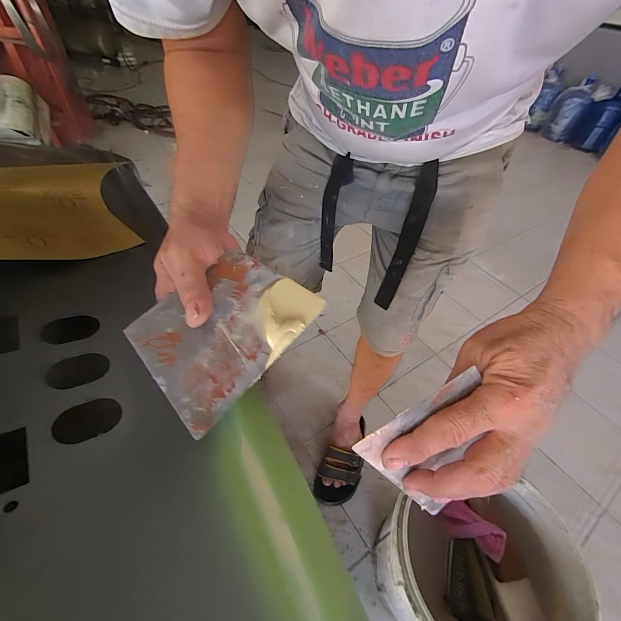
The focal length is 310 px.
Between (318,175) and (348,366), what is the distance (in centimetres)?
71.4

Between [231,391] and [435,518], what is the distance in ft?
1.913

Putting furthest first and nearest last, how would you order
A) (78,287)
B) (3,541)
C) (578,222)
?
1. (78,287)
2. (578,222)
3. (3,541)

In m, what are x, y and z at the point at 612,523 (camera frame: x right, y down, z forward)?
(0.805, 0.570, 0.832)

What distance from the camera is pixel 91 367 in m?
0.318

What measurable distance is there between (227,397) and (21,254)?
32.3cm

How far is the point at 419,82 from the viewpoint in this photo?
8.89 inches

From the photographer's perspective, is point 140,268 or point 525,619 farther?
point 525,619

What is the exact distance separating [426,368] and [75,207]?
1.071m

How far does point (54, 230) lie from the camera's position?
42.1cm

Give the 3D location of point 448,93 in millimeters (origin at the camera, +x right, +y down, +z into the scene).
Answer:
(104, -164, 236)

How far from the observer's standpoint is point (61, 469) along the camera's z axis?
25.8 centimetres

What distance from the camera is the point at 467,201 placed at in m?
0.445

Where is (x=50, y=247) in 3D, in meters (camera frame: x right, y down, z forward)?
(-0.328, -0.079, 0.394)

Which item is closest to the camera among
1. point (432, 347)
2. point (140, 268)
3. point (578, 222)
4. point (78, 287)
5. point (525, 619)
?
point (578, 222)

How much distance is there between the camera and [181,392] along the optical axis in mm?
222

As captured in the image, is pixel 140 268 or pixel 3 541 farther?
pixel 140 268

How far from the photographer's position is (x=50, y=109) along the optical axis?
1.598 m

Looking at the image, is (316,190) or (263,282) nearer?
(263,282)

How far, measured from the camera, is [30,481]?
0.799ft

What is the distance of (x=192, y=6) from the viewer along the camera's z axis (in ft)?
0.885

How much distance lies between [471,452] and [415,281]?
1.160ft

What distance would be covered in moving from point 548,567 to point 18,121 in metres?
2.265
